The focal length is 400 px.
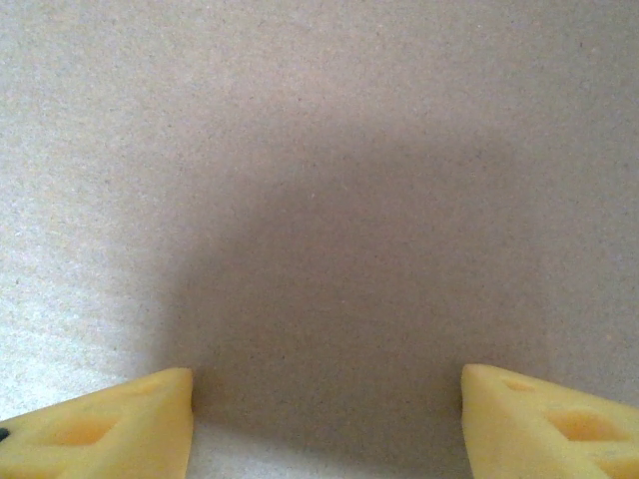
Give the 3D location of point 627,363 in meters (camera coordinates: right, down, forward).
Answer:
(0.071, 0.028, 0.090)

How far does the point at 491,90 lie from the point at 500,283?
0.148 ft

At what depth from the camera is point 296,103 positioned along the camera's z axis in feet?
0.307

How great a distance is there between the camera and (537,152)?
0.091m

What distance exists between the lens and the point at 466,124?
0.301 feet

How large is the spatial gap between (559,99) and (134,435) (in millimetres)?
112

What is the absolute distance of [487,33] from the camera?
9.2 cm

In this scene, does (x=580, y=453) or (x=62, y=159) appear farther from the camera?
(x=62, y=159)

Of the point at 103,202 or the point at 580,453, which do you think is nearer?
the point at 580,453

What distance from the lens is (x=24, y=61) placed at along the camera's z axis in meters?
0.097

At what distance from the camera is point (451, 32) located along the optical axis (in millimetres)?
92

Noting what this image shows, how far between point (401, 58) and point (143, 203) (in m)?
0.071

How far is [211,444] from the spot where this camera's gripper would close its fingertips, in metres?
0.031

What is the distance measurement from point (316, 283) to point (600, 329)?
0.066m

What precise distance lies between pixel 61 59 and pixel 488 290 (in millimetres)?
117

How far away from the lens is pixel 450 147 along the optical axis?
0.092m

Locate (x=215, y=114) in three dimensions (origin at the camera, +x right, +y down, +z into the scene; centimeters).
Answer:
(-2.5, -3.1, 9.4)

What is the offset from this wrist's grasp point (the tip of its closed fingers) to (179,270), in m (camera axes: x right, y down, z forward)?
(-0.036, -0.028, 0.001)

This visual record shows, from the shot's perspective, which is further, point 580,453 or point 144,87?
point 144,87

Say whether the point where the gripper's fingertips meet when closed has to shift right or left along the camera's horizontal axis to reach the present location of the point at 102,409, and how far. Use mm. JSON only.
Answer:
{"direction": "left", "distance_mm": 41}

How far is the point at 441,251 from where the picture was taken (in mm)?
92

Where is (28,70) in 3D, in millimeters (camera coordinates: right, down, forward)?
(-72, -43, 96)

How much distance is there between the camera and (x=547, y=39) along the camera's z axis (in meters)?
0.091

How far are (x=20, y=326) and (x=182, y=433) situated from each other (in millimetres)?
49
